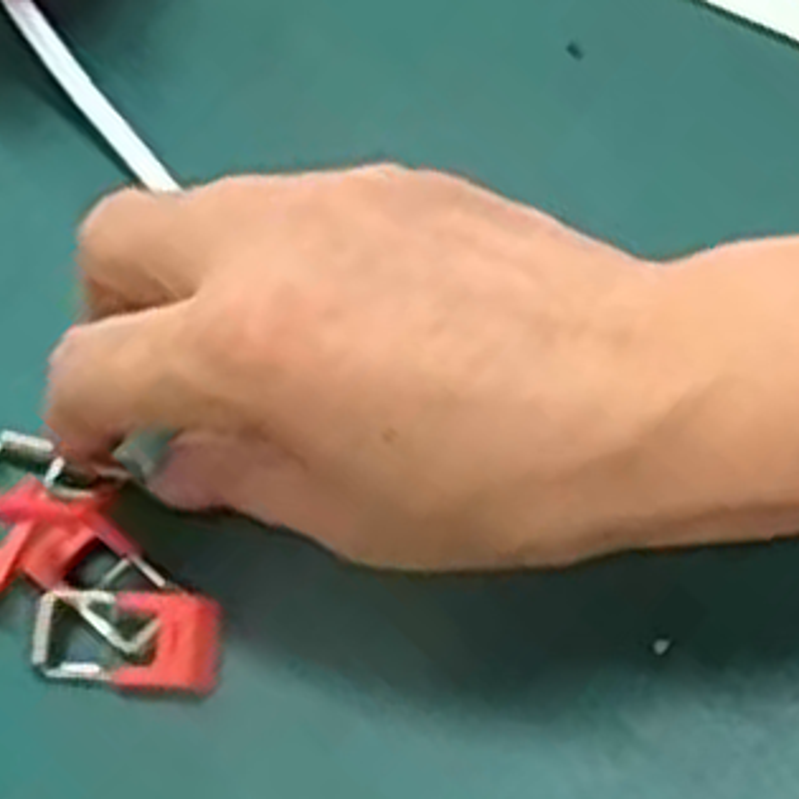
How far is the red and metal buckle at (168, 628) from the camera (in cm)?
34.9
